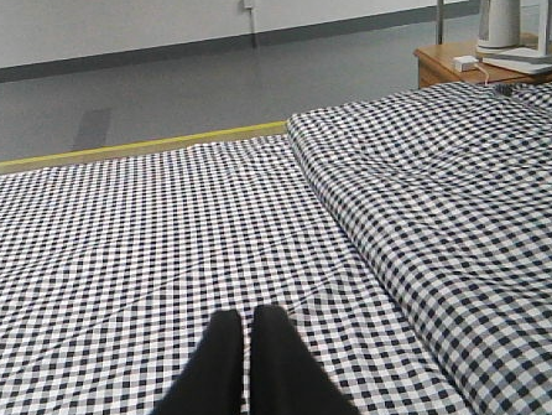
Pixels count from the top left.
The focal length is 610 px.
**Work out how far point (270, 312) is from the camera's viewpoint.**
about 11.2 centimetres

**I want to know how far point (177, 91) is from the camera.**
about 386.0 centimetres

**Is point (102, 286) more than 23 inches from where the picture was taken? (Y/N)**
Y

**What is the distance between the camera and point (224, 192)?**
about 125.1 centimetres

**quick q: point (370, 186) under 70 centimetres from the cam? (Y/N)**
N

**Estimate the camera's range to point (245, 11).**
about 462.5 centimetres

